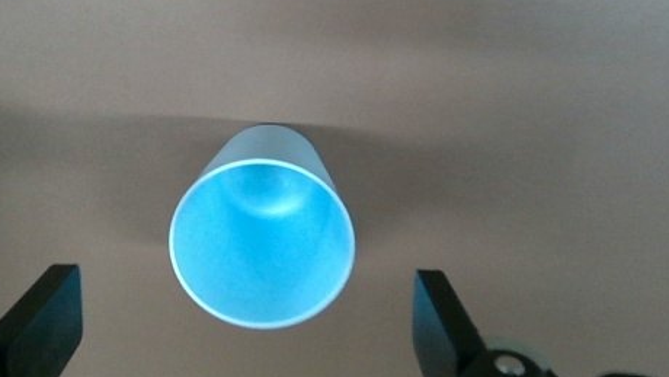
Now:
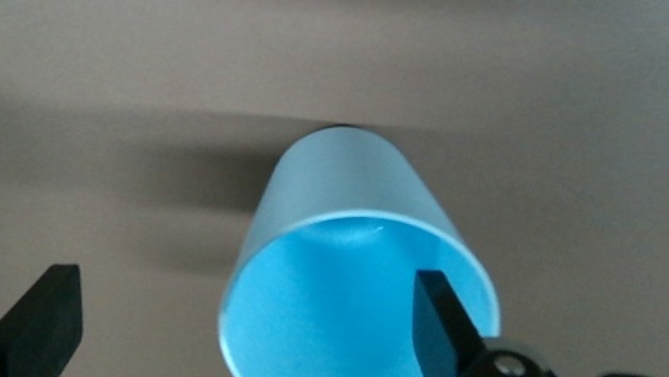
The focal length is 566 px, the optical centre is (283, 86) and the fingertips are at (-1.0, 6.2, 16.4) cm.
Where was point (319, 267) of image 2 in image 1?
[245, 222]
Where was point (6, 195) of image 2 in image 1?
[17, 185]
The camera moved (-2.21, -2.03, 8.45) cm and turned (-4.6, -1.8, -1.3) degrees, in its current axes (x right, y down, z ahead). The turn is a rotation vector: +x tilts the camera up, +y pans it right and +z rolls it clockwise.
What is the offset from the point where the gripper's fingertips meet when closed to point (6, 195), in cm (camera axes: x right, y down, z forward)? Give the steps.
Same point in image 1: (17, 185)
Lens distortion: small
Corrected for the turn = (17, 185) rotated by (4.6, 1.8, 1.3) degrees = (39, 132)
Shift in y = 132 − 195 = -63 px
Pixels from centre = 132 − 86 = 46 px
Depth = (focal length × move down − pixels from centre × move ahead) ÷ shift = (566 × (-2.03) − 46 × 8.45) ÷ (-63) = (-1148.98 − 388.7) ÷ (-63) = -1537.68 ÷ (-63) = 24.4 cm
Right of the camera ≈ -12.1 cm
Down from the camera ≈ 4.8 cm
Offset = (right, down, depth) − fingertips = (-12.1, 4.8, 24.4) − (-1.0, 6.2, 16.4) = (-11.1, -1.4, 8.0) cm
Between the fingers? no
